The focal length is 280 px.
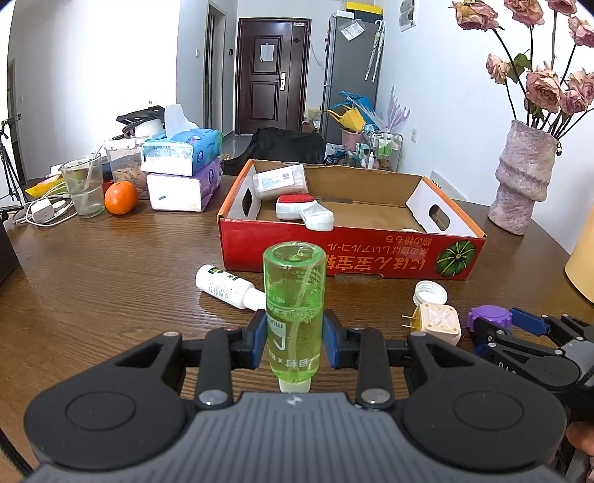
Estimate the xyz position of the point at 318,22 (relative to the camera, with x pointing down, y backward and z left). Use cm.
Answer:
(-354.0, -330.2, -36.0)

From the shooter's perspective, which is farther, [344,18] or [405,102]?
[344,18]

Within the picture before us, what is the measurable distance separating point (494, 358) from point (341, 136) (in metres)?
2.868

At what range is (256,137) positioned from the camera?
1.664m

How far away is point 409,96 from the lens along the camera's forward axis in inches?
66.57

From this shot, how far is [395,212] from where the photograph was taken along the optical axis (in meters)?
0.490

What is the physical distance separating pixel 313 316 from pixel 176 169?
1.222 ft

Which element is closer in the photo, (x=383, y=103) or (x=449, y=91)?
(x=449, y=91)

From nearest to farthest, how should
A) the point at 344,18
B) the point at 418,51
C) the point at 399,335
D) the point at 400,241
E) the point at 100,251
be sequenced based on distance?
the point at 399,335 → the point at 400,241 → the point at 100,251 → the point at 418,51 → the point at 344,18

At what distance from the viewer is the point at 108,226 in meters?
0.391

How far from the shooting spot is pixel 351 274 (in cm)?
33.2

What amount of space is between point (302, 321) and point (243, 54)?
4.800 m

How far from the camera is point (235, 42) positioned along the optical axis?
138.07 inches

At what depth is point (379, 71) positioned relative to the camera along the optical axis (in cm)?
237.9

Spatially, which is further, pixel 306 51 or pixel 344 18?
pixel 306 51

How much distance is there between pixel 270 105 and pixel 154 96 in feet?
7.783

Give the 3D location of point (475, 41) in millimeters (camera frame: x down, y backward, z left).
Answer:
(-954, -808, -830)

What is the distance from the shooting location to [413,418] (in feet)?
0.160

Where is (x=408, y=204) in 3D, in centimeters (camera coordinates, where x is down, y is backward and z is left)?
(-8.3, -50.2, -21.8)

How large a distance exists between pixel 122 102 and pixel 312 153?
214.0 cm

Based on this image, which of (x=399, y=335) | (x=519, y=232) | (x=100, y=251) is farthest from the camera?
(x=519, y=232)

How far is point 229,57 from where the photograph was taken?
3424 millimetres

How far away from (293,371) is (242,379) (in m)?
0.094
